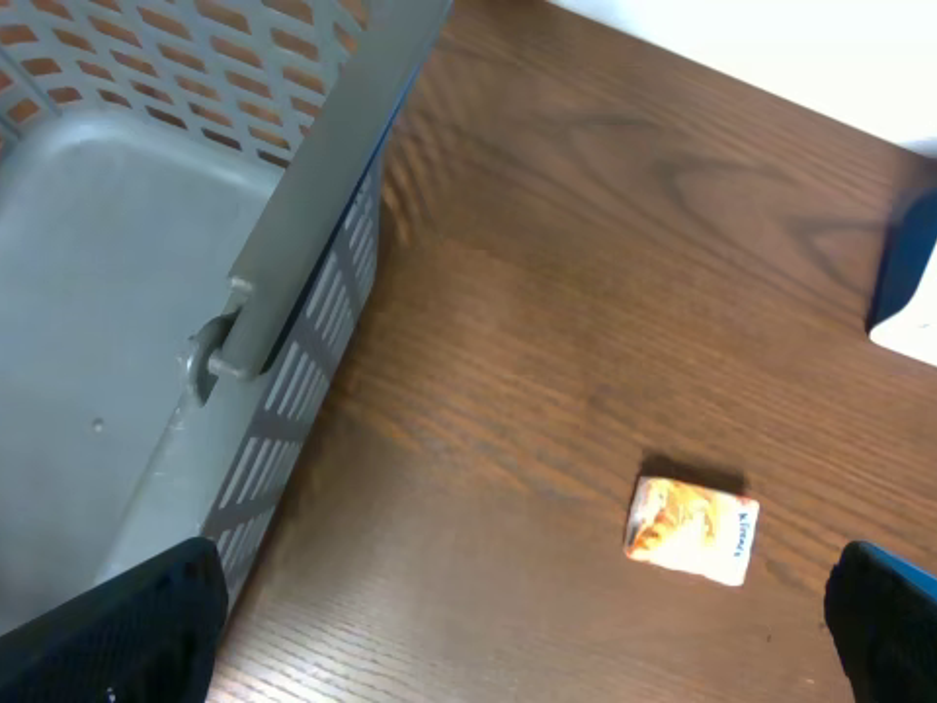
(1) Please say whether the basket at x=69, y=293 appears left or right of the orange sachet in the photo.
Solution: Left.
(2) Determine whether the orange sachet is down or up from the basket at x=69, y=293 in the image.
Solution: Down.
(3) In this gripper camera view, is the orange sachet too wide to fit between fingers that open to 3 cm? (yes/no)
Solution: Yes.
